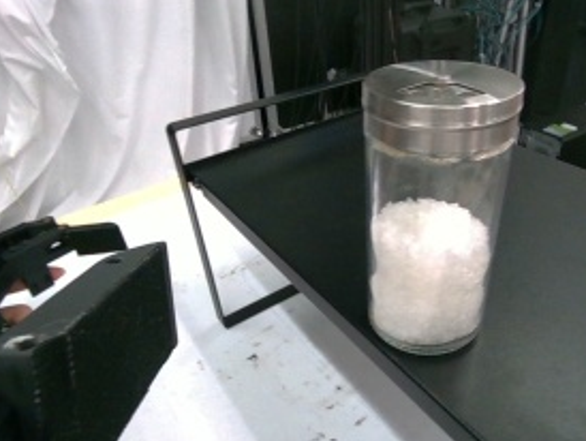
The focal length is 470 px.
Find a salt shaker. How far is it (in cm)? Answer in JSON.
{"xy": [437, 208], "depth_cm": 14.4}
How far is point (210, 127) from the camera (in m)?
1.805
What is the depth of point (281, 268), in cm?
24.8
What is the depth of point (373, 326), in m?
0.195
